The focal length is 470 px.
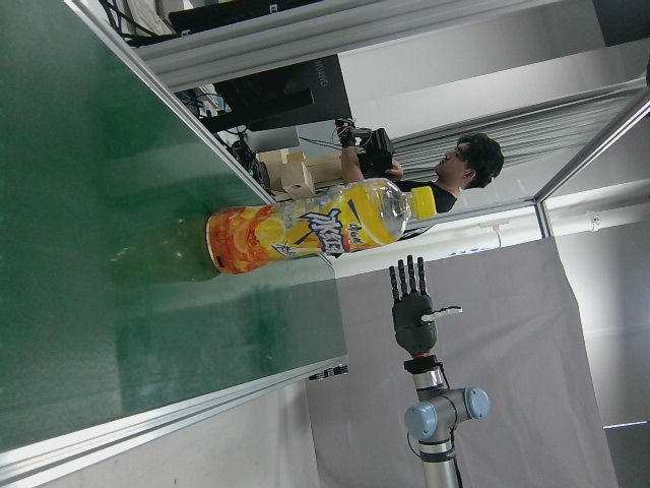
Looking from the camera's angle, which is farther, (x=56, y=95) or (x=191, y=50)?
(x=191, y=50)

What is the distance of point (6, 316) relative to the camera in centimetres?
19.6

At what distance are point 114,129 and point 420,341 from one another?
1055 mm

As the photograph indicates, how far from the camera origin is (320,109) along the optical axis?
1.31m

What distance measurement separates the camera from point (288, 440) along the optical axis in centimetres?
129.9

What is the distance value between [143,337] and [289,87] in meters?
0.97

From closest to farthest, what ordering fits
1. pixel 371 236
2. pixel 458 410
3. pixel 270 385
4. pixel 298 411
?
1. pixel 371 236
2. pixel 270 385
3. pixel 458 410
4. pixel 298 411

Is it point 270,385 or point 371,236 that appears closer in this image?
point 371,236

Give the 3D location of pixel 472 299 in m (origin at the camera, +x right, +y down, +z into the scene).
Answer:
(0.492, 0.187, 1.577)

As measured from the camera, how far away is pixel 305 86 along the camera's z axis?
1179mm

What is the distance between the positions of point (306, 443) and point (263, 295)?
1044mm

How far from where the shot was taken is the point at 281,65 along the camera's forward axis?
22.83 inches

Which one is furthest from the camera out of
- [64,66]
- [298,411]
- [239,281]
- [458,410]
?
[298,411]

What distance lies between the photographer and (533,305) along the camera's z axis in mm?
1540

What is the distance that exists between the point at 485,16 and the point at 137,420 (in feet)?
1.71

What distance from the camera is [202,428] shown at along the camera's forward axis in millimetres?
804

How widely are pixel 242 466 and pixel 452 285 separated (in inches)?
37.04

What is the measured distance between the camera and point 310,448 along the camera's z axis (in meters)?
1.53

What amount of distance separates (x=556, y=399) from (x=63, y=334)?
157.4 cm

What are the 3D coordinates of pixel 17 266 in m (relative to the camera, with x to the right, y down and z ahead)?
(-0.137, 0.010, 0.206)

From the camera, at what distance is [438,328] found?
5.182 feet

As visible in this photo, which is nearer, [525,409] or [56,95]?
[56,95]

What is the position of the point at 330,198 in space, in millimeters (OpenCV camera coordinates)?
(4, -41, 426)
